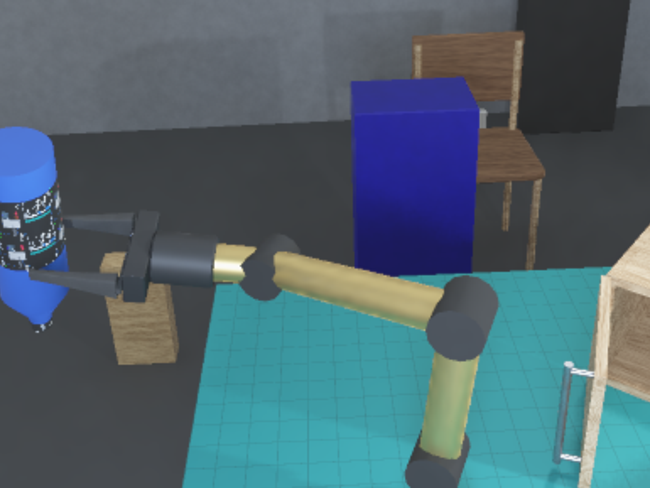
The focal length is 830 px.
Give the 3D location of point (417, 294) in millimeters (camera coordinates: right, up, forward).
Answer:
(99, -54, 886)

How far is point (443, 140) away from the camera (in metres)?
2.191

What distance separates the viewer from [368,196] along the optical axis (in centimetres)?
227.4

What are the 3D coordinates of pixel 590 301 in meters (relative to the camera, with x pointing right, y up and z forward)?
(0.454, -0.098, 1.417)

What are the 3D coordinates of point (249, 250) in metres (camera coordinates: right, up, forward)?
(-0.097, -0.008, 1.064)

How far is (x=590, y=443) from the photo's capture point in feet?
3.381

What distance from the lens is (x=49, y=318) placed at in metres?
1.153

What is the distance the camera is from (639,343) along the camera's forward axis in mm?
1295

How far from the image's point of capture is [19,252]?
1.003m

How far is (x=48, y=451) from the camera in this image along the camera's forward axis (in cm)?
248.9

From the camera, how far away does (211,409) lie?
4.038 ft

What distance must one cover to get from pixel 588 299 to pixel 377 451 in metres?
0.505

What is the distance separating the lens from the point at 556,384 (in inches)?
49.01
